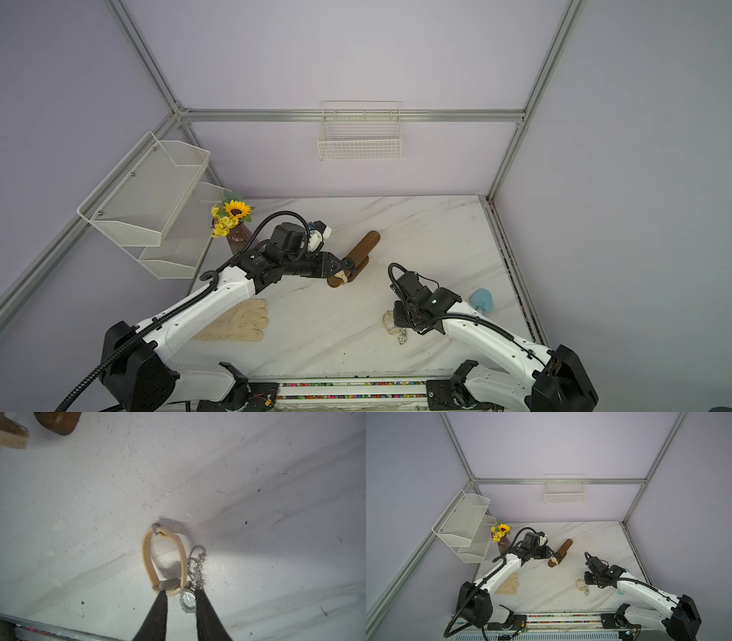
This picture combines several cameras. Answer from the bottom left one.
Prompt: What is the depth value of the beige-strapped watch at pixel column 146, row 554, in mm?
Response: 165 millimetres or so.

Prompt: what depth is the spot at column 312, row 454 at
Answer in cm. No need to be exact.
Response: Somewhere near 13 centimetres.

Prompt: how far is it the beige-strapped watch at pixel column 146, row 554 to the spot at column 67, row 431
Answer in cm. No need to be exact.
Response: roughly 18 centimetres

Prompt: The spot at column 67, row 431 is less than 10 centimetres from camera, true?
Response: no

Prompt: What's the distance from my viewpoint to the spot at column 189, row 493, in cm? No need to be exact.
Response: It's about 15 centimetres away.

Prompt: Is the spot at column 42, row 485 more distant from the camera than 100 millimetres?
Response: yes

